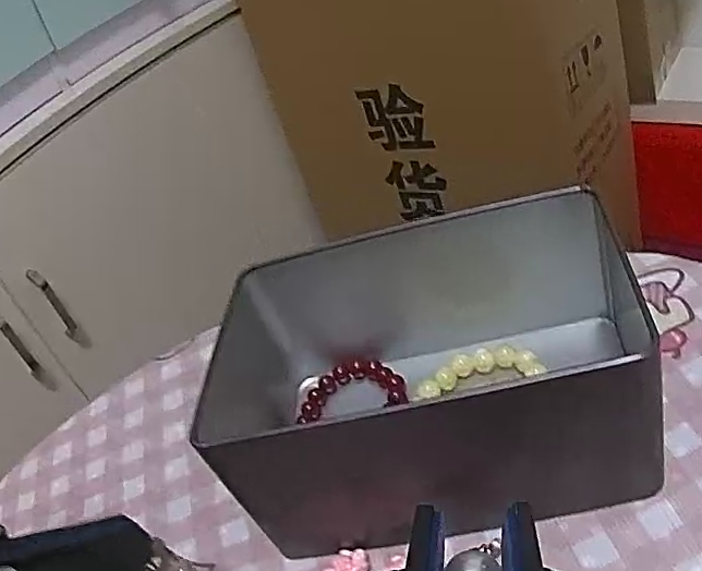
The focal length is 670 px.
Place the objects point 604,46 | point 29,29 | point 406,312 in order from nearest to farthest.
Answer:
point 406,312, point 29,29, point 604,46

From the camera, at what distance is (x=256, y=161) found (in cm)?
104.1

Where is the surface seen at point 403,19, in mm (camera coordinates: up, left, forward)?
(333, -55, 794)

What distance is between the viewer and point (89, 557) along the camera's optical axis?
17.5 centimetres

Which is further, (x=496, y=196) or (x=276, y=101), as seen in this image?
(x=276, y=101)

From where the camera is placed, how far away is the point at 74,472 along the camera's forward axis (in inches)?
12.66

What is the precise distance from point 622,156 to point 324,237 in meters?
0.527

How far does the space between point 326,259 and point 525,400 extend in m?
0.114

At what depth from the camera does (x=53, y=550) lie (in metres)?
0.171

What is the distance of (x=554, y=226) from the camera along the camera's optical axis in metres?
0.249

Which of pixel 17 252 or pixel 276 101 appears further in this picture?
pixel 276 101

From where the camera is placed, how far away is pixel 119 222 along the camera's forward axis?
86.0 centimetres

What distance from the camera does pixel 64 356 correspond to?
0.810m

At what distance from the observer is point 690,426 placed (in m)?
0.218

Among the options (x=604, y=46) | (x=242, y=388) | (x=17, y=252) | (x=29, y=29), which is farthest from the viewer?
(x=604, y=46)

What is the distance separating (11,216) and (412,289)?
0.639 m

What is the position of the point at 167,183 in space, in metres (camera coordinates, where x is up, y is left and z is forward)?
(0.144, 0.259, 0.915)

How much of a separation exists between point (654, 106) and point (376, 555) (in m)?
1.089

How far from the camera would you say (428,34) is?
2.593ft

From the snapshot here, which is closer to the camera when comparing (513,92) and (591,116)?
(513,92)

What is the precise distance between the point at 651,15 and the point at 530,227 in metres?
1.002

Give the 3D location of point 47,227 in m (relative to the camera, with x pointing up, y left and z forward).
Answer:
(0.078, 0.378, 0.775)

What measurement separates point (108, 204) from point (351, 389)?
654 mm
